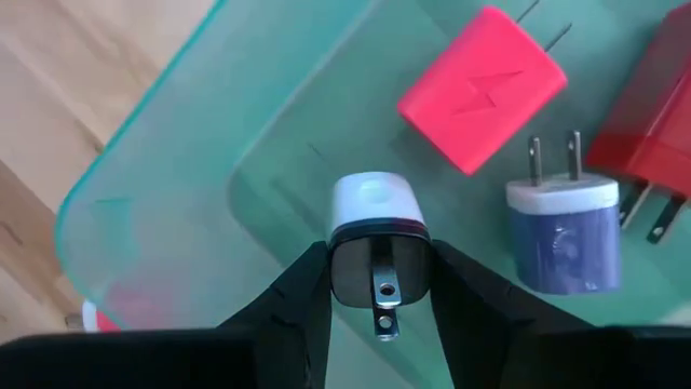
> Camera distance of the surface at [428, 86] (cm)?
9.7 cm from the camera.
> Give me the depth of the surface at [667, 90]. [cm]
Somewhere near 10.5 cm.
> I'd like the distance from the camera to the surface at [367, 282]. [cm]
The camera is 10.0 cm from the surface at [367, 282].
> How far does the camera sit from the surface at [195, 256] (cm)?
It's roughly 15.6 cm from the lens.
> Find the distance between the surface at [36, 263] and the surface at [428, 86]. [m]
Looks like 0.199 m.
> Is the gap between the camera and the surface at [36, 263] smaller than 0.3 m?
Yes.
